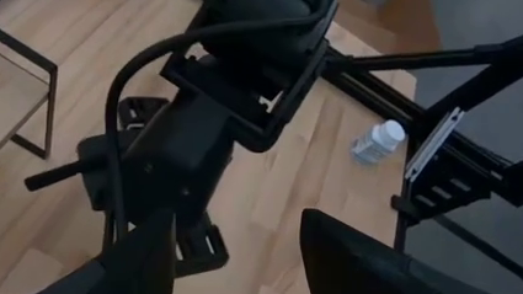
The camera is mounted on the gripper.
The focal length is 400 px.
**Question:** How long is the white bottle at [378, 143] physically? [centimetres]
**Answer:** 9.1 cm.

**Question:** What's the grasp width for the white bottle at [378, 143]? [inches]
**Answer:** 2.0 in.

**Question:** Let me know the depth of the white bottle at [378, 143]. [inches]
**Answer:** 26.1 in.

